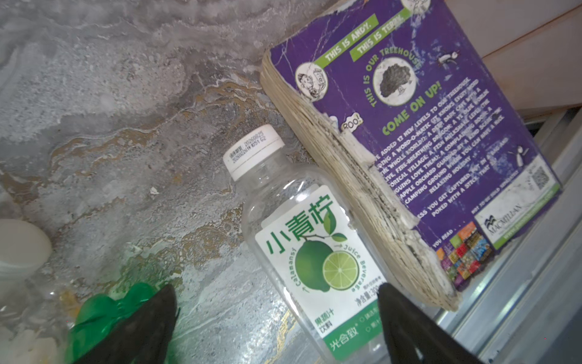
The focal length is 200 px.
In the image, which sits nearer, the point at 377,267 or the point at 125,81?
the point at 377,267

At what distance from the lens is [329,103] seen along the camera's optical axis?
0.432 ft

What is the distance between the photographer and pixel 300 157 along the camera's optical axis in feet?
0.54

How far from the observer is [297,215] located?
123mm

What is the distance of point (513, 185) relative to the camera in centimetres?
15.4

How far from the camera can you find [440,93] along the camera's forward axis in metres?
0.14

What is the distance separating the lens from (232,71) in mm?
156

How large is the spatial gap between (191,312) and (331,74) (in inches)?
7.85

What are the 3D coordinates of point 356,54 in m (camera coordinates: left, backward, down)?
(-0.042, -0.135, -0.078)

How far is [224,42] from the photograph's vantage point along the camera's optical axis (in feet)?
0.51

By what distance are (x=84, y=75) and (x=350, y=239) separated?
0.22m

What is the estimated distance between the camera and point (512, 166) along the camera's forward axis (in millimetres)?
153

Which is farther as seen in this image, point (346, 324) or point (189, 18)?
point (189, 18)

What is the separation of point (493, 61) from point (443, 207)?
0.15 m

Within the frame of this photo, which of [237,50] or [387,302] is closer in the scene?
[387,302]

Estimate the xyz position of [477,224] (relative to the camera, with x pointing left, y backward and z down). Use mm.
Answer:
(-129, -150, 28)

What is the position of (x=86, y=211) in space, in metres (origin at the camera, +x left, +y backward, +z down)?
(0.162, -0.152, 0.022)

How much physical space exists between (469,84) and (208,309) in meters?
0.25

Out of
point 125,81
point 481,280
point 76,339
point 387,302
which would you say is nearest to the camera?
point 387,302

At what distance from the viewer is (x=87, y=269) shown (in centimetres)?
15.5

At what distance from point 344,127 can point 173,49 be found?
0.464 ft

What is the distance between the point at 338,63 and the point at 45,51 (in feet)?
0.72

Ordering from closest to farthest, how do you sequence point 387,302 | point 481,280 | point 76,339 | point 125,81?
1. point 387,302
2. point 76,339
3. point 125,81
4. point 481,280
